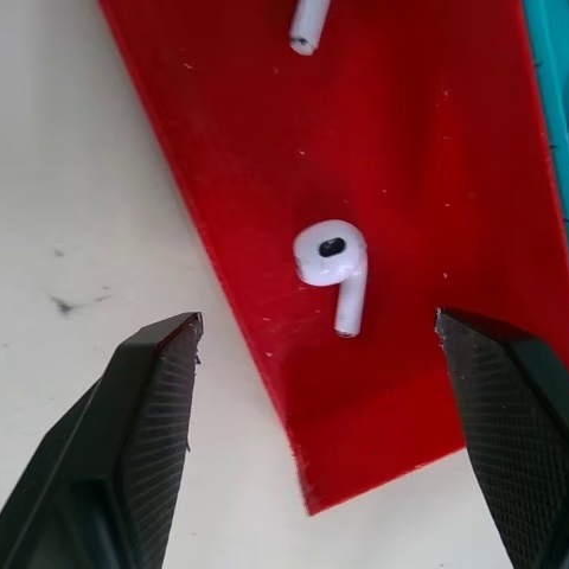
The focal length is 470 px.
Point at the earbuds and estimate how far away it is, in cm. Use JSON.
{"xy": [333, 267], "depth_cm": 14.1}
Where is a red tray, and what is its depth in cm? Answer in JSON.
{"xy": [421, 215], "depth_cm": 15.9}
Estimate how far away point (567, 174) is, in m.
0.13
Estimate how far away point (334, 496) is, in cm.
13.1
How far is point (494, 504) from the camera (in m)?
0.08
